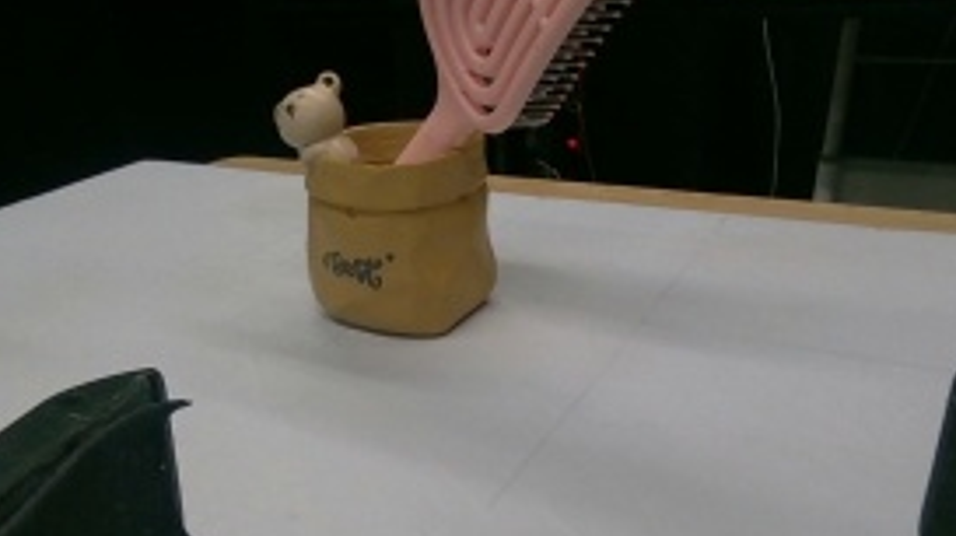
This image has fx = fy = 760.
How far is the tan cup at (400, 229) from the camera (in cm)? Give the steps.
Actual span ~ 7.7 cm
Opposite edges: (308, 233), (486, 226)
Apparent span = sqrt((486 - 308)**2 + (233 - 226)**2) = 178 px
Distance from the camera = focal length * actual span / apparent span = 760 * 7.7 / 178 = 32.9 cm
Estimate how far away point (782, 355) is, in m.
0.298
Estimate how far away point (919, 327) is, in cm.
30.8
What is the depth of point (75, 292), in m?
0.406
